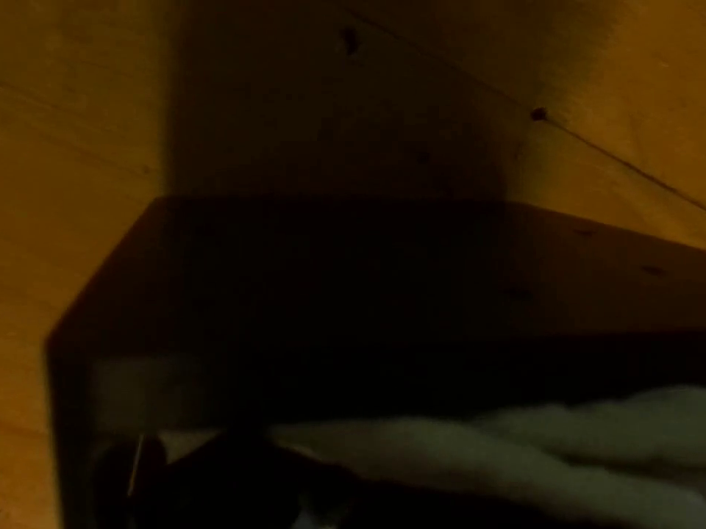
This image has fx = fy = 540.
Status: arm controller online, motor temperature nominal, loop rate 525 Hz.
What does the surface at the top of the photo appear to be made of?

The surface appears to be made of wood.

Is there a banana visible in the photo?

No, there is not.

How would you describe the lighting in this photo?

Very dim and underexposed.

closer one? the cloth at (597, 455) / the spot at pixel (614, 115)

The cloth at (597, 455).

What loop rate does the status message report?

The reported loop rate is 525 Hz.

